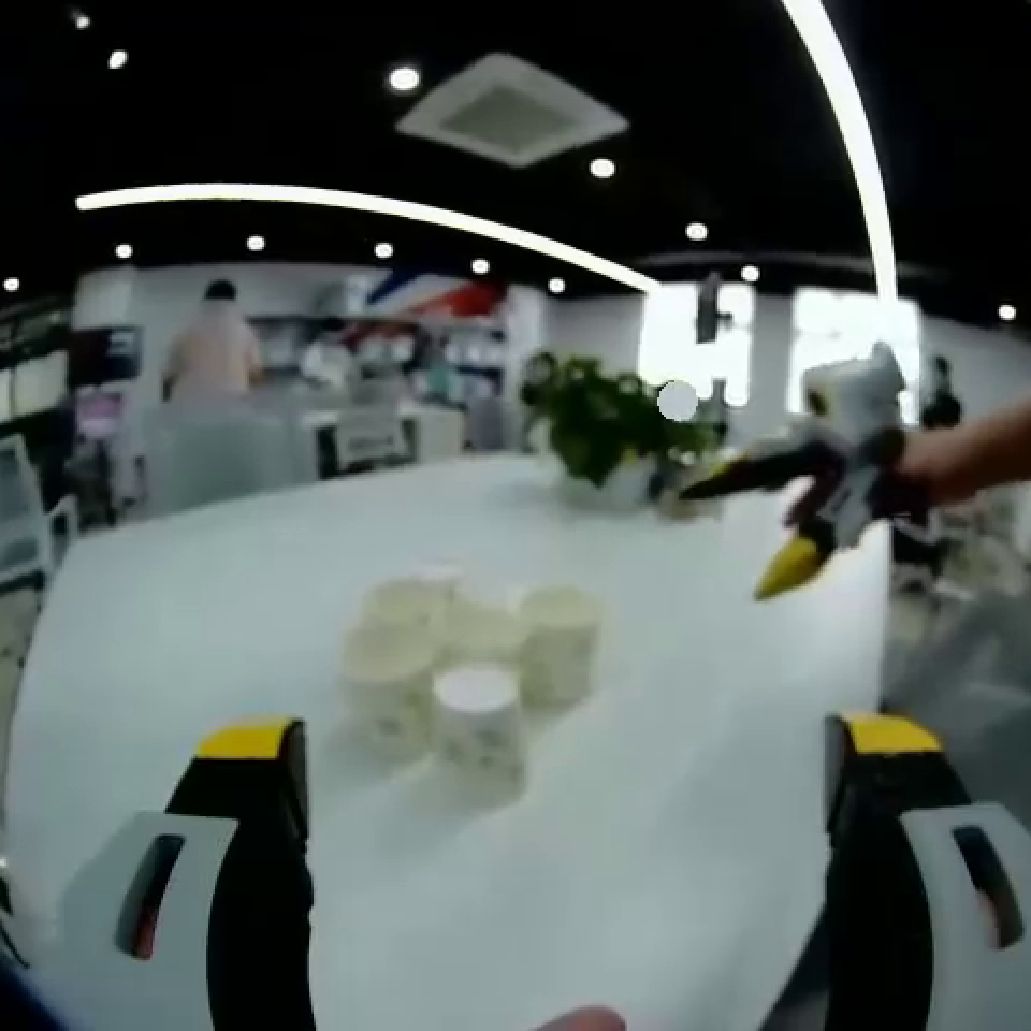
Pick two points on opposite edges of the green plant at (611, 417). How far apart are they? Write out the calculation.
Actual size ≈ 24.7 cm
Opposite edges: (572, 475), (639, 378)
Apparent size = √((639 − 572)² + (475 − 378)²) = 118 px
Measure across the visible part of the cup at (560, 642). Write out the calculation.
Actual size ≈ 9.8 cm
Opposite edges: (560, 587), (560, 703)
Apparent size = 703 − 587 = 116 px
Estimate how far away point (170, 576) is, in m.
0.502
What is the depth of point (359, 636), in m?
0.300
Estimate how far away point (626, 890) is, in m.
0.199
